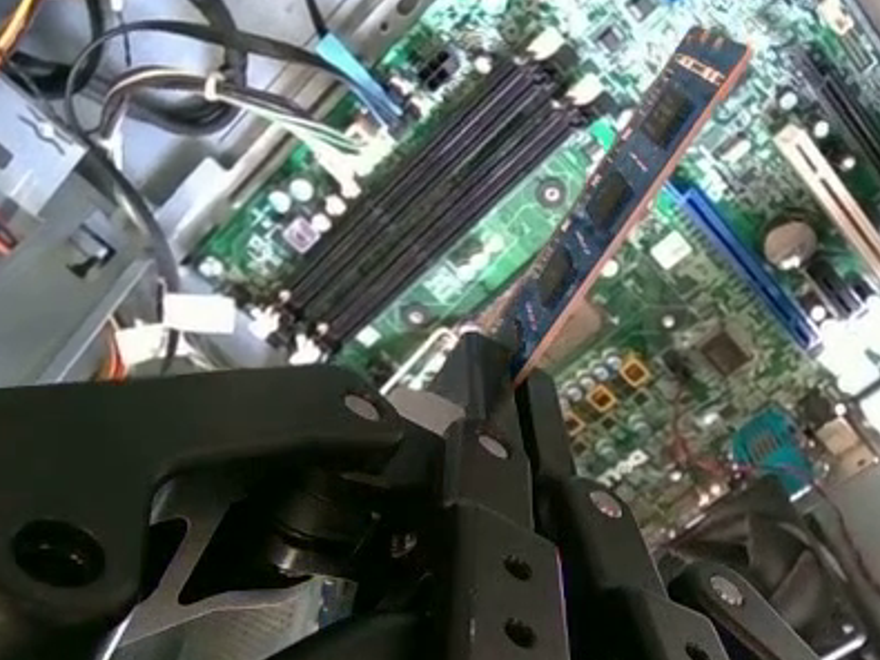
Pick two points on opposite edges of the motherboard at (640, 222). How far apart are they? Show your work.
Actual size: about 23.9 cm
Opposite edges: (420, 16), (841, 411)
Size in pixels = sqrt((841 - 420)^2 + (411 - 16)^2) = 577 px
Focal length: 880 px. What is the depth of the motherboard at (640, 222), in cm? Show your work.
Depth = focal length * actual size / size in pixels = 880 * 23.9 / 577 = 36.5 cm
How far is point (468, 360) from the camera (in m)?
0.148
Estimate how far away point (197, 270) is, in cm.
35.7
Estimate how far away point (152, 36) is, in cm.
31.9
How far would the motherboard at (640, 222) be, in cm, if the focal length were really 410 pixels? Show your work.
Depth = focal length * actual size / size in pixels = 410 * 23.9 / 577 = 17.0 cm
